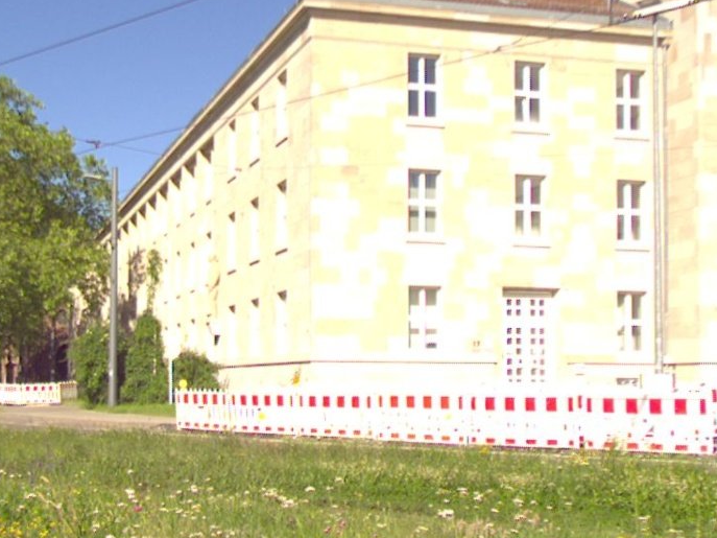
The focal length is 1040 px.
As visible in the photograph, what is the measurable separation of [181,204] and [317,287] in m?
19.5

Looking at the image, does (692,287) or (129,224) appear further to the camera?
(129,224)

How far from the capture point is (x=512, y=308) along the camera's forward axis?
34.0 meters

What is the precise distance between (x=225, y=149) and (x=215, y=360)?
326 inches

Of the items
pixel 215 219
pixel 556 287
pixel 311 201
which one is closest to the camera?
pixel 311 201

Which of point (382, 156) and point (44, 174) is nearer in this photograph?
point (382, 156)

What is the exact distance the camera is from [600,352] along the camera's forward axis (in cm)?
3466

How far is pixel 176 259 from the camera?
170 feet

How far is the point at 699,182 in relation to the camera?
114ft

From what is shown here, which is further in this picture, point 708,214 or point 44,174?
point 44,174

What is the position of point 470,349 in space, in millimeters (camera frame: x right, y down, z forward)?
(3351, 2416, 32912)

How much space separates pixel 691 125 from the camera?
35147 millimetres

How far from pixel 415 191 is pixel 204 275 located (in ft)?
49.4

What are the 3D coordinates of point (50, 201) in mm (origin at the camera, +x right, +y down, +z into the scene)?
(-15898, -3492, 52527)

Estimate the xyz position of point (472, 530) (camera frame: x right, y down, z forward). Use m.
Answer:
(0.88, 2.00, 8.31)

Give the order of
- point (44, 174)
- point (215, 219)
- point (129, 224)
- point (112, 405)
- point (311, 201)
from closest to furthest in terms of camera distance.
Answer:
point (311, 201), point (112, 405), point (215, 219), point (44, 174), point (129, 224)

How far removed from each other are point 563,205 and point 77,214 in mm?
32513

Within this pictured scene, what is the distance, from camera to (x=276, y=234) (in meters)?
34.7

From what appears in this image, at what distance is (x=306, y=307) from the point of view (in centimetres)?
3166

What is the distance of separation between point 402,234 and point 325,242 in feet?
8.34

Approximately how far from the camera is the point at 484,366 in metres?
33.0

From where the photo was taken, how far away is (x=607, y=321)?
34838 mm

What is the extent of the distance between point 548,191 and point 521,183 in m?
0.93
